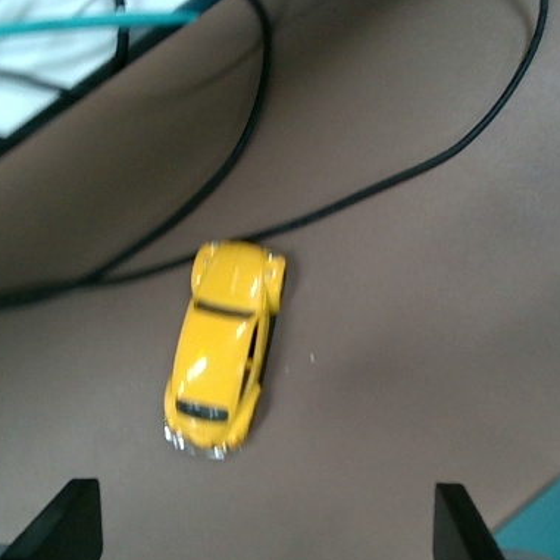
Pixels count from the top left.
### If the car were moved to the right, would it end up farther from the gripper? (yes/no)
no

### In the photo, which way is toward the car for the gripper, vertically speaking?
up

